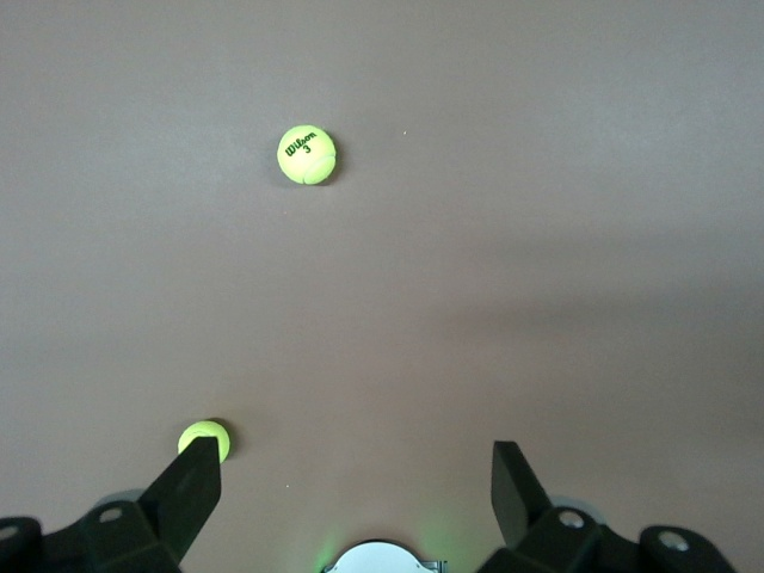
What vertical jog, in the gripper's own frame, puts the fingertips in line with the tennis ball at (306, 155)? 18.5 centimetres up
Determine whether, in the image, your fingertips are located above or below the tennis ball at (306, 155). below
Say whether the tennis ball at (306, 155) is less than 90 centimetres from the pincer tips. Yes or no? yes
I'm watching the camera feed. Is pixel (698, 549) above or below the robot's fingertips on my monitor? below
